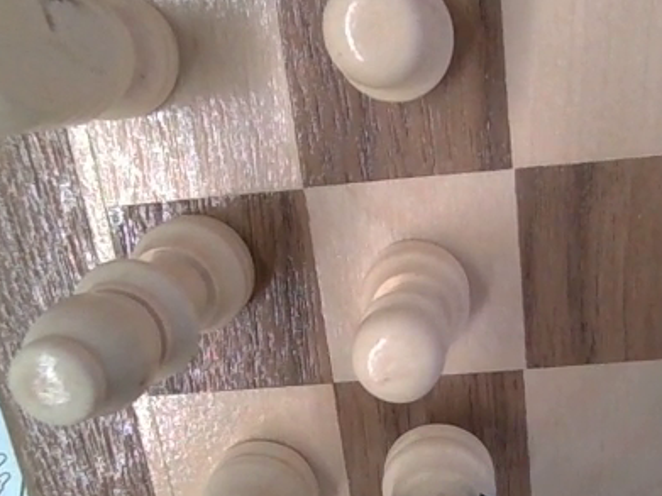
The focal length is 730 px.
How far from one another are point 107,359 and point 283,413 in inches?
1.83

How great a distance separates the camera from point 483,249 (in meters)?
0.10

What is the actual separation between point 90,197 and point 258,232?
0.03 metres

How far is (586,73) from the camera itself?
96mm

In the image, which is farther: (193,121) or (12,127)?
(193,121)

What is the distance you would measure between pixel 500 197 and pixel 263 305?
0.04m

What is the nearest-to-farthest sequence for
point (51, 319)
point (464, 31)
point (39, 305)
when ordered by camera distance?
point (51, 319) → point (464, 31) → point (39, 305)

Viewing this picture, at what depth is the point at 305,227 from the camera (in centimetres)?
10.8

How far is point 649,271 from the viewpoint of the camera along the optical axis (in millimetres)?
101

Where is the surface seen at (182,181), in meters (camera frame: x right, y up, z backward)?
(-0.021, 0.009, -0.110)

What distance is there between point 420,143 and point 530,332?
33 mm

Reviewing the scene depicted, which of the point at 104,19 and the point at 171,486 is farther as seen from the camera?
the point at 171,486

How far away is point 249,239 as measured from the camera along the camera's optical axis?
111 millimetres

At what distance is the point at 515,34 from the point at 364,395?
58 millimetres

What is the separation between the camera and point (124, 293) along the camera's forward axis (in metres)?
0.08

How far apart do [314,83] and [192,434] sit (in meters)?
0.06

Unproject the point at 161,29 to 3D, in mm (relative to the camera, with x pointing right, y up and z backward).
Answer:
(-22, 29, -102)

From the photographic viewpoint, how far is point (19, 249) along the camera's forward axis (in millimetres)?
118

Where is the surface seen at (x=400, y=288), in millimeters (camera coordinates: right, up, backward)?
(9, -5, -95)

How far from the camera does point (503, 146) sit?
0.329 feet

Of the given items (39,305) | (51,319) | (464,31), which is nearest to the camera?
(51,319)

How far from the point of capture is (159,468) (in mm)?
123

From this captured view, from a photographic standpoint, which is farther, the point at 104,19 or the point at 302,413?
the point at 302,413
